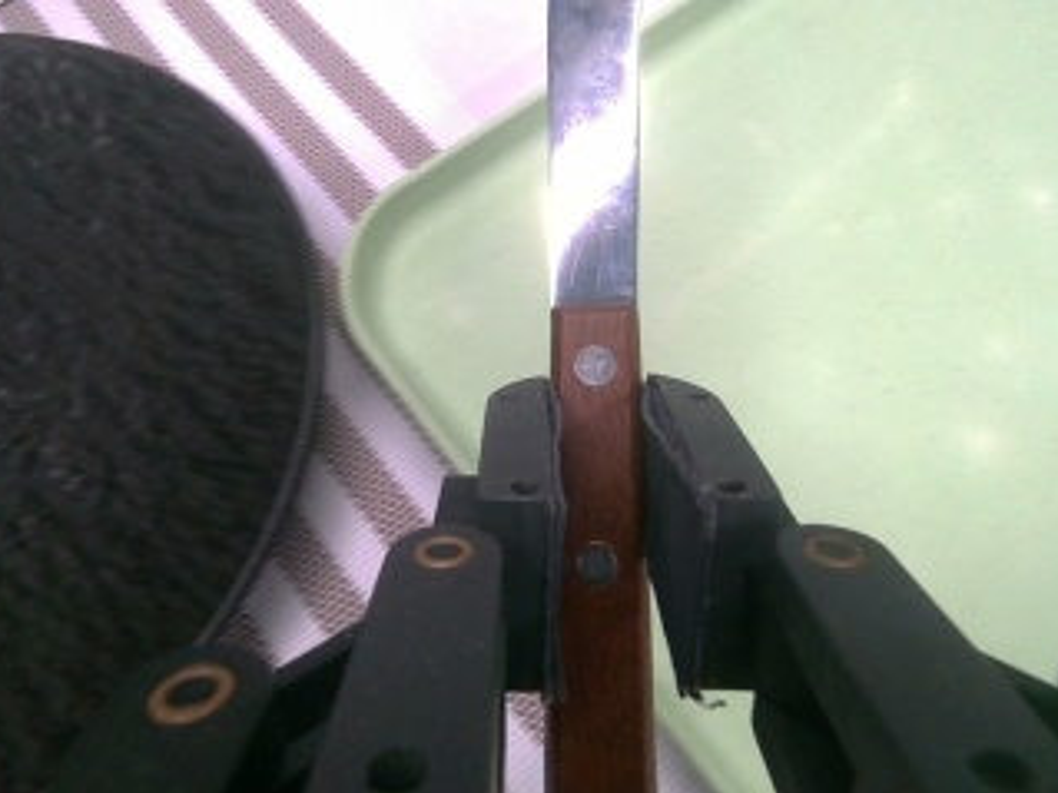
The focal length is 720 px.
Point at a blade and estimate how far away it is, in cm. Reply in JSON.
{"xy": [598, 240], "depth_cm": 9.6}
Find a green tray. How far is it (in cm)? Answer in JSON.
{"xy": [936, 167], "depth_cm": 20.6}
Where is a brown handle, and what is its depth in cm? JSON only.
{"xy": [598, 721], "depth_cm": 8.7}
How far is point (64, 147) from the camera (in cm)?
19.5
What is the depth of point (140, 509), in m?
0.163
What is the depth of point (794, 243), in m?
0.197
